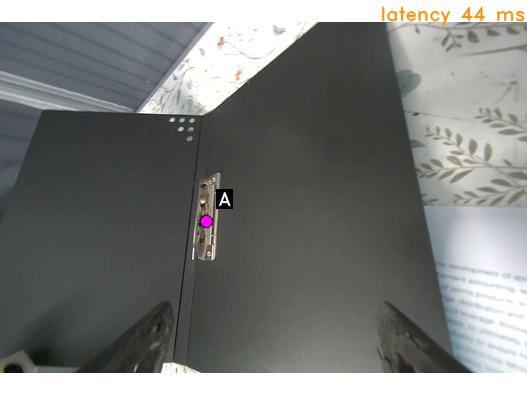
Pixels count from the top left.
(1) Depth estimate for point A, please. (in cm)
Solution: The depth is 25.4 centimeters.
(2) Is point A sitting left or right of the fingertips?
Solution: Pretty sure it's left.
